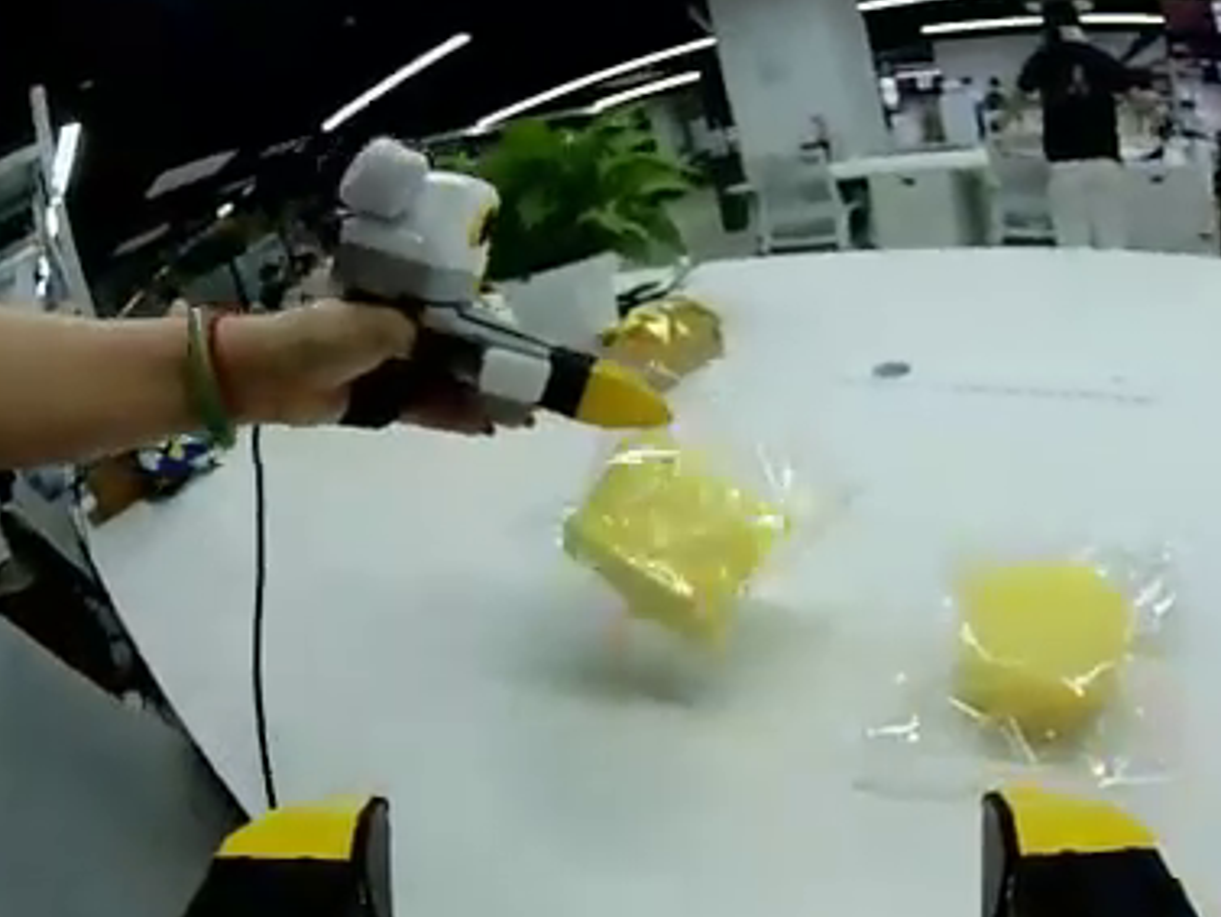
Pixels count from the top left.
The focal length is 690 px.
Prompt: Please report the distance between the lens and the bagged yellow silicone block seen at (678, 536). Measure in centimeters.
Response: 33.7 cm

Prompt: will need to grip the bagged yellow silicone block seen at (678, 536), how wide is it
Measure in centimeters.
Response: 9.6 cm

